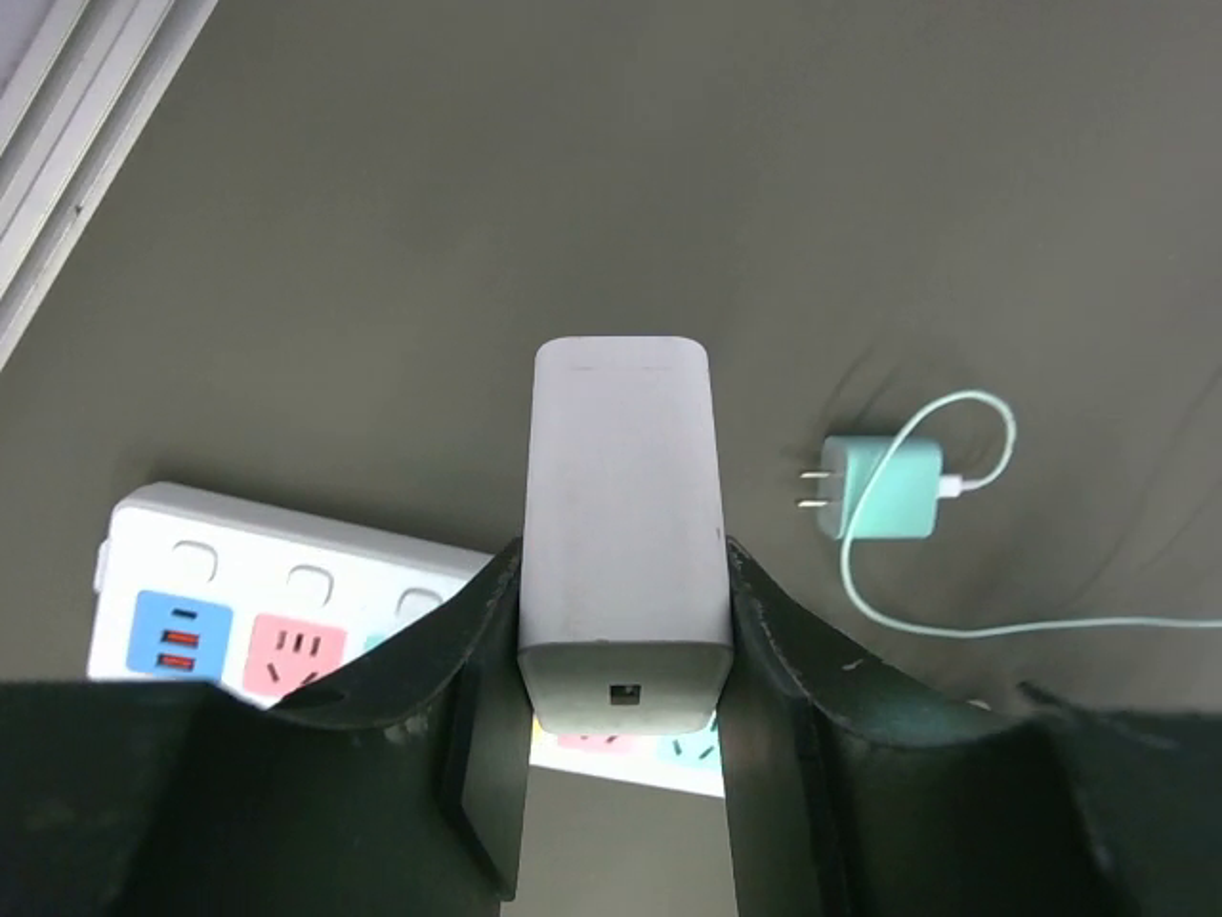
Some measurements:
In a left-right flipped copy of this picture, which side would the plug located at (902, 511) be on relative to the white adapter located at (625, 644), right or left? Left
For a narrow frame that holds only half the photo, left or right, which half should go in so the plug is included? Right
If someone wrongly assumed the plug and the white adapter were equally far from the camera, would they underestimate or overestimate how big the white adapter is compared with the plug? Overestimate
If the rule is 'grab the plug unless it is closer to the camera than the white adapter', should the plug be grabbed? Yes
